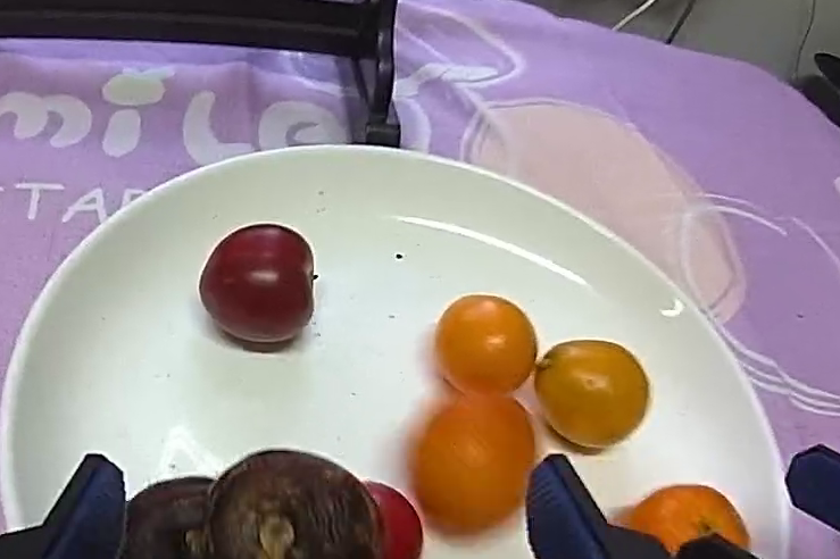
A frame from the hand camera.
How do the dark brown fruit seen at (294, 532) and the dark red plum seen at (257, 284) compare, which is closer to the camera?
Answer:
The dark brown fruit
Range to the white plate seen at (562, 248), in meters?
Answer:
0.283 meters
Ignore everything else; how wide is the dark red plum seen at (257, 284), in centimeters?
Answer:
3.8 centimeters
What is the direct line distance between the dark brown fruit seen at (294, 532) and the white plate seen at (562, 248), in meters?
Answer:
0.185 meters
